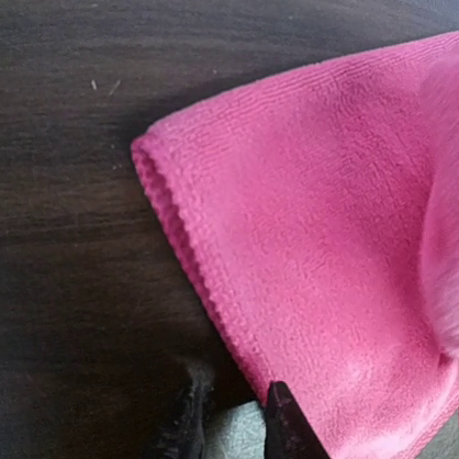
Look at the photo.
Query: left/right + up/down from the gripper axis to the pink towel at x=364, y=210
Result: Right: 0.042 m and up: 0.039 m.
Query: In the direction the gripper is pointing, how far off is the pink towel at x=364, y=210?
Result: About 0.041 m.
